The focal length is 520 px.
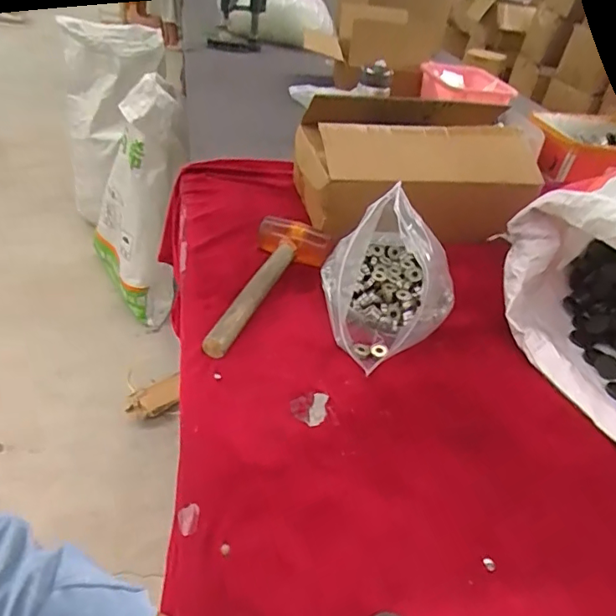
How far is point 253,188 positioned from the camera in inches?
39.15

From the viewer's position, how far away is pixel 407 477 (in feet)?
1.66

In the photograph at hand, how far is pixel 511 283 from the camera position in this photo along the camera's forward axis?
0.69 m

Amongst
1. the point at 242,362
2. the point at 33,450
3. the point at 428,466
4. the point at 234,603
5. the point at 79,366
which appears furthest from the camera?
the point at 79,366

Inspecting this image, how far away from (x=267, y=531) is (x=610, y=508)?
0.34 metres

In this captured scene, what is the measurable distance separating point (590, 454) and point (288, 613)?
0.36 meters

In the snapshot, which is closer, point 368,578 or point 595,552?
point 368,578

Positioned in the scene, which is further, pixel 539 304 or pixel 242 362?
pixel 539 304

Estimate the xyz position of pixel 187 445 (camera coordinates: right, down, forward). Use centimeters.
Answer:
(-11.5, 13.1, 49.8)

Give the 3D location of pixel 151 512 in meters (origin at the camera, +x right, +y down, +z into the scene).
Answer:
(-0.392, 0.514, 1.314)

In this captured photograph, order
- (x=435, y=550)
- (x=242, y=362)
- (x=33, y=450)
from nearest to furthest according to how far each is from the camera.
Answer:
1. (x=435, y=550)
2. (x=242, y=362)
3. (x=33, y=450)

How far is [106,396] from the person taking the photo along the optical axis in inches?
60.93

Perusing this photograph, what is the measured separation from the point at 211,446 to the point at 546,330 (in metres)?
0.47

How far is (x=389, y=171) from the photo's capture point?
872 mm

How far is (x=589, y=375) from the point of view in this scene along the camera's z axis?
64.4cm

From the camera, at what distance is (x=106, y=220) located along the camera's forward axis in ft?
5.91

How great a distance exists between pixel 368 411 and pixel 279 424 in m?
0.10

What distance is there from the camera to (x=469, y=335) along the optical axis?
2.223 ft

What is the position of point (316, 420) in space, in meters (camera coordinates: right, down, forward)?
(0.009, 0.119, 0.554)

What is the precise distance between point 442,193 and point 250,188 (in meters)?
0.37

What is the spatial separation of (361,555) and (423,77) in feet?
4.28

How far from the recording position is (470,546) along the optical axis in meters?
0.46
